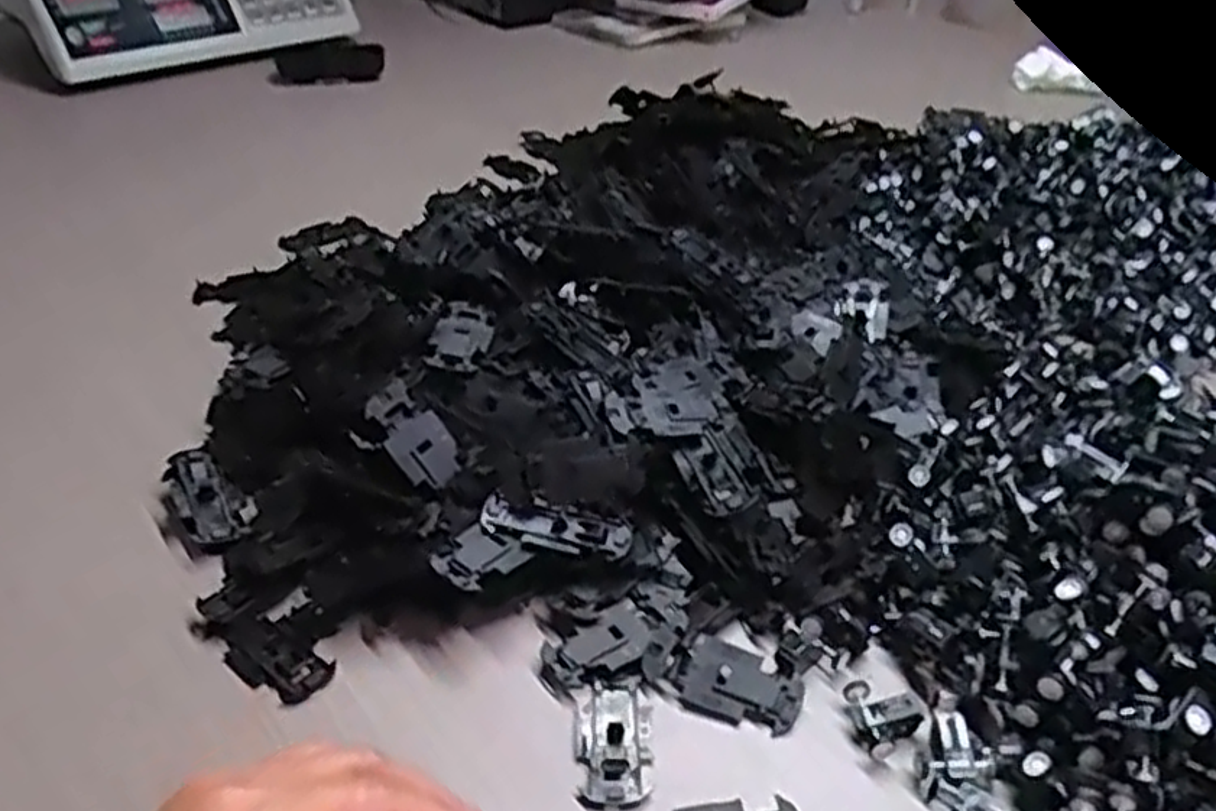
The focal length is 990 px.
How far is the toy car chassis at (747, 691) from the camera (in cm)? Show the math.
Opposite edges: (678, 663), (799, 715)
Physical span ≈ 5.4 cm
Apparent span = sqrt((799 - 678)^2 + (715 - 663)^2) = 132 px
Depth = focal length * physical span / apparent span = 990 * 5.4 / 132 = 40.5 cm
